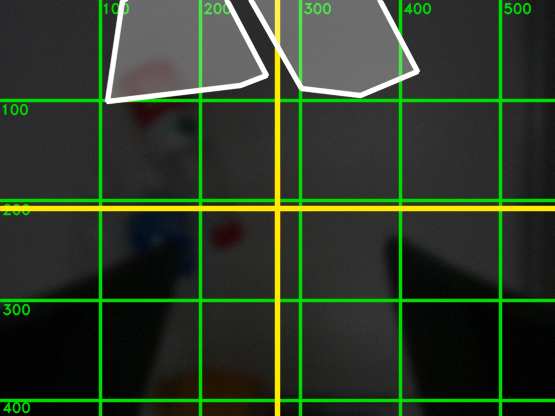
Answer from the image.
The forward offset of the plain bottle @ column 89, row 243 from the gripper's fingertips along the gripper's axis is 14.3 cm.
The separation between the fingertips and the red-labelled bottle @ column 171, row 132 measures 23.6 cm.
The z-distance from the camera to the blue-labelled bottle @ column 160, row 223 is 35.5 cm.
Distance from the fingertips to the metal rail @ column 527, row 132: 38.2 cm.
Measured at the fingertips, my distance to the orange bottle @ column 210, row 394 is 27.9 cm.
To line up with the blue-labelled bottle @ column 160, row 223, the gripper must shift left.
